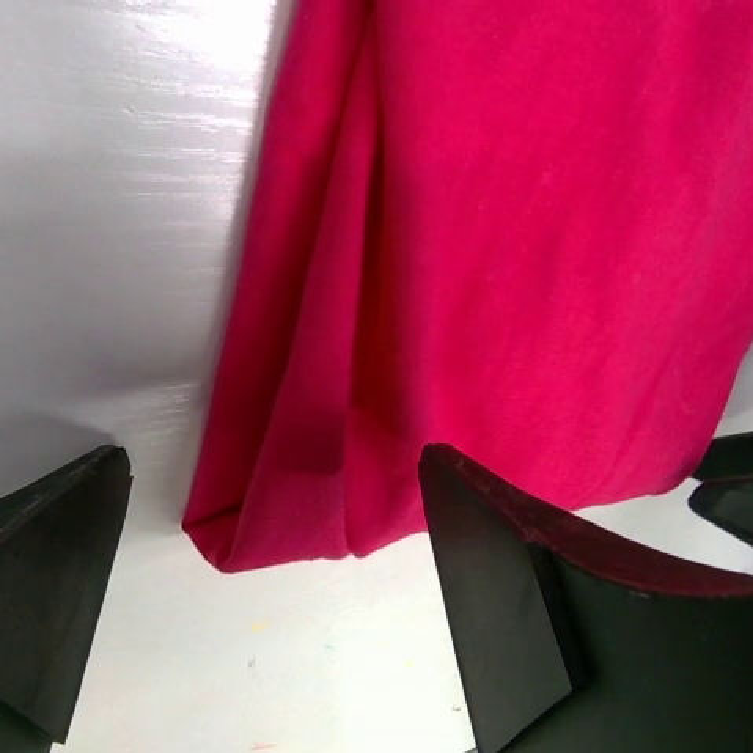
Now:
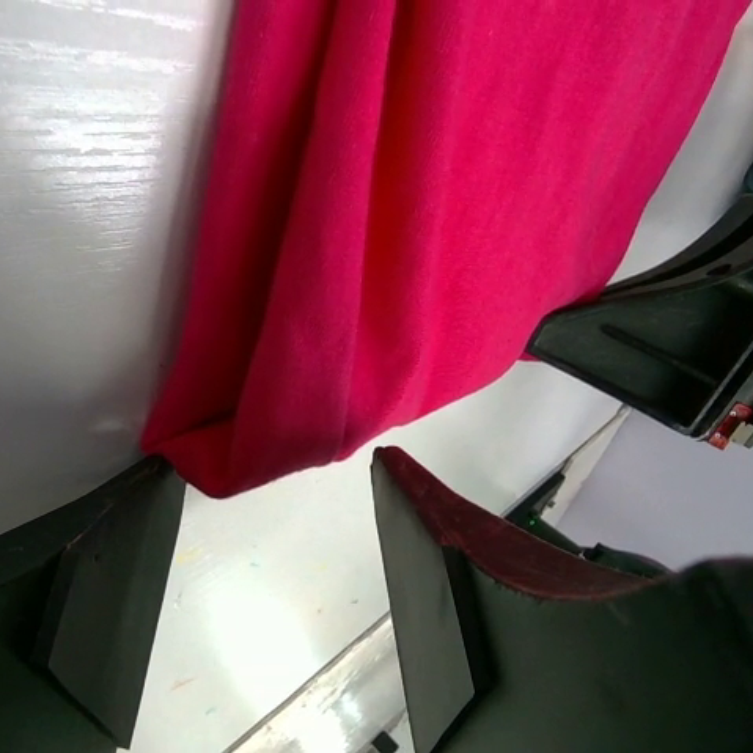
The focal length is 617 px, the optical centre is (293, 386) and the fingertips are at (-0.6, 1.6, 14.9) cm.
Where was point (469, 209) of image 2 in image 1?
[476, 347]
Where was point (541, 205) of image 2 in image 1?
[571, 346]
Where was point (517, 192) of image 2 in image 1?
[536, 334]
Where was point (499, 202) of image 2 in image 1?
[514, 342]
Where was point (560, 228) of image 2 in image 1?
[602, 368]
